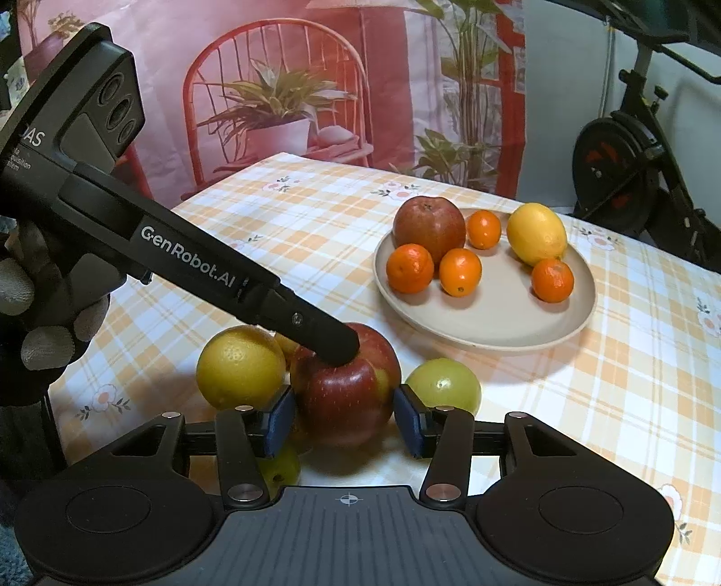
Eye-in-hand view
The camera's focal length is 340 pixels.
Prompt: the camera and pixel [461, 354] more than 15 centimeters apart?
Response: yes

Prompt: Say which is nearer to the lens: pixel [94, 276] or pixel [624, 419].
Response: pixel [94, 276]

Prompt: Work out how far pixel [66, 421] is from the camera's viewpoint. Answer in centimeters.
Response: 21.7 centimeters

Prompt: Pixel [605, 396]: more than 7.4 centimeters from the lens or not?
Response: yes

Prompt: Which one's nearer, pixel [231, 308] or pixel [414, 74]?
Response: pixel [231, 308]

